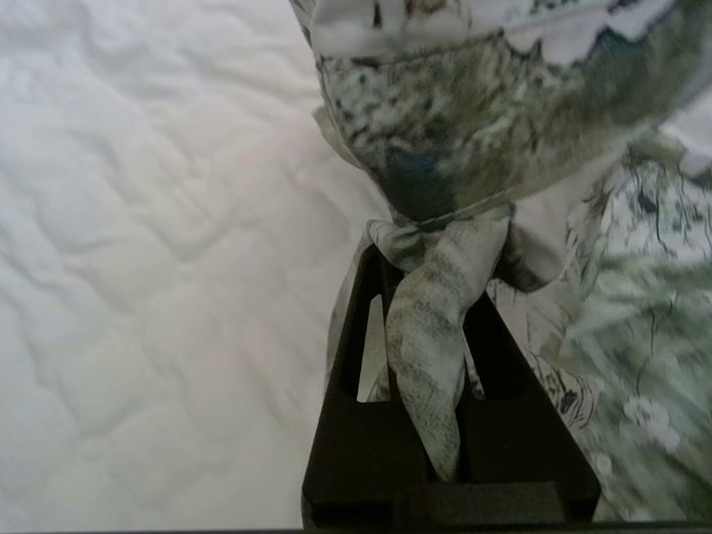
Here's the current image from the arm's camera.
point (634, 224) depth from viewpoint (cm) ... 38.1
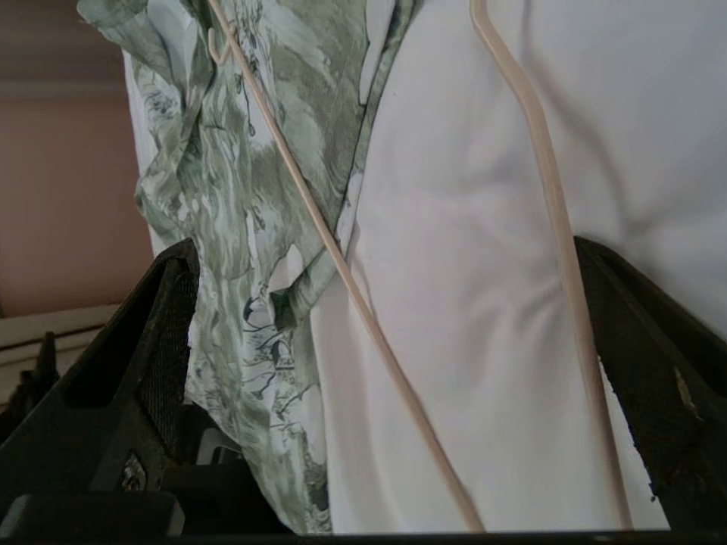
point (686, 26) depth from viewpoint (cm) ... 7.5
